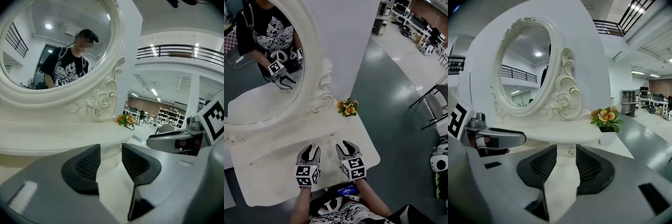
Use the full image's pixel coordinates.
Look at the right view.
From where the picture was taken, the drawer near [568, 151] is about 194 millimeters away.
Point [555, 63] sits 236 millimeters from the camera.
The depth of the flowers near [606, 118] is 195 millimeters.
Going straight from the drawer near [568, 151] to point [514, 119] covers 370 millimeters.
